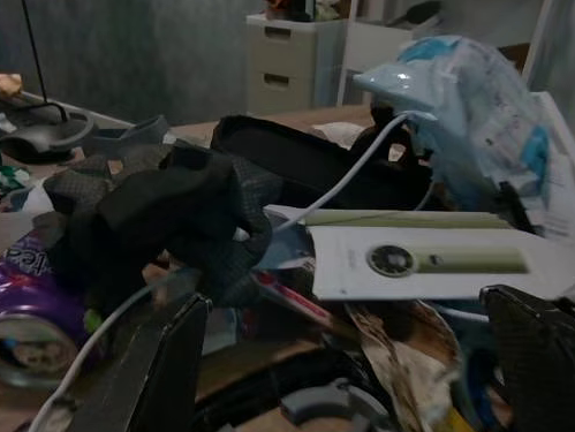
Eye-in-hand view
Operator: How far away does the point at column 479, row 186 sit from the point where this was shot, in centimetres?
Robot: 32.1 cm
Operator: What's the camera's distance to the purple can located at column 21, row 316, in centimetres?
Robot: 22.1 cm
Operator: Tell me by how much the point at column 447, row 206 is farther from the camera than the point at column 47, row 280. Measure in centimetres.
Robot: 10.5 cm
Operator: Tell me how far into the scene the point at column 46, row 229 sits, measured from the camera. Measure in centimetres.
Robot: 24.1 cm
Operator: Which is the far one, the point at column 566, row 228 or the point at column 255, row 191?
Robot: the point at column 566, row 228
Operator: How far does the camera sit from the point at column 24, row 207, in centimetres?
Robot: 32.9 cm
